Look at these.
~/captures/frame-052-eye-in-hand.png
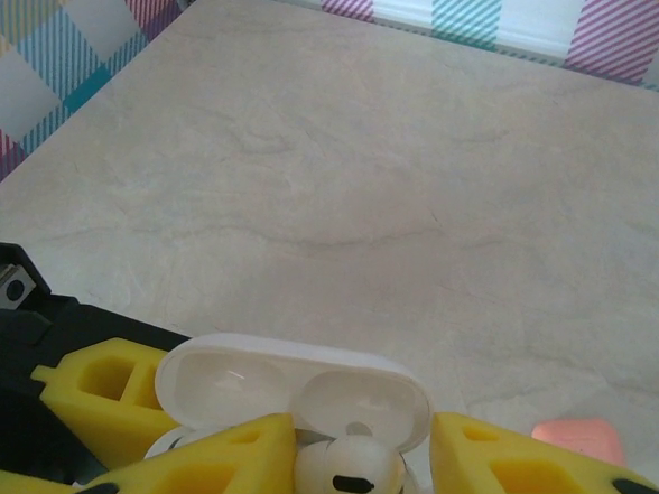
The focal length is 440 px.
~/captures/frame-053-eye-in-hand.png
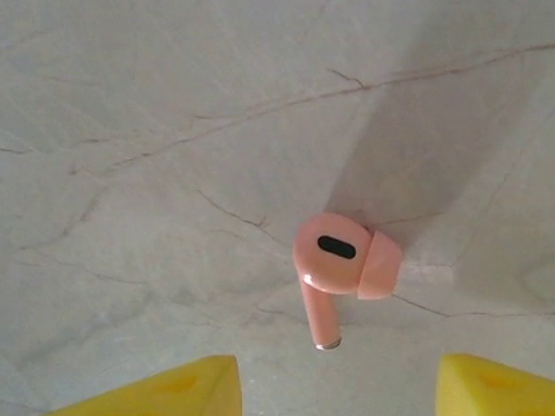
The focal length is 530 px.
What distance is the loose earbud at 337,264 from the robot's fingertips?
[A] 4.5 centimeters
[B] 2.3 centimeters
B
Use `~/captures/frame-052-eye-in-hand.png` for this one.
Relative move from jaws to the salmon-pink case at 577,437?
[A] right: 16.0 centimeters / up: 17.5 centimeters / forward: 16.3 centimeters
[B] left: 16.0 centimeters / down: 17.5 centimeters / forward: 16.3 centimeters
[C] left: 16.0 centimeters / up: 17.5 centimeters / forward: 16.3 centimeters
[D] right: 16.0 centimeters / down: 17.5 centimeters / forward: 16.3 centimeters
D
